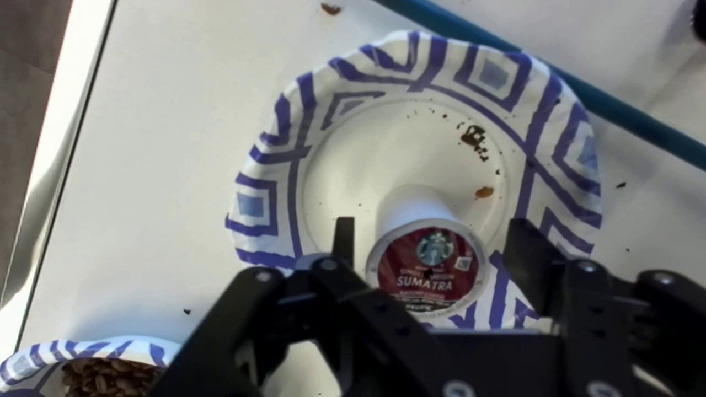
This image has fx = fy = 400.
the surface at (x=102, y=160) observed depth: 0.186 metres.
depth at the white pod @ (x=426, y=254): 0.157 metres.
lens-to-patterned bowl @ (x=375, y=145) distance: 0.185 metres.
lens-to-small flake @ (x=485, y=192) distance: 0.196 metres.
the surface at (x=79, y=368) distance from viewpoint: 0.224 metres.
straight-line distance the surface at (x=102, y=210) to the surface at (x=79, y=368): 0.096 metres.
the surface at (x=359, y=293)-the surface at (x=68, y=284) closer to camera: The surface at (x=359, y=293).
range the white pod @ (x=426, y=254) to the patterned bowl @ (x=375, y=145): 0.057 metres.
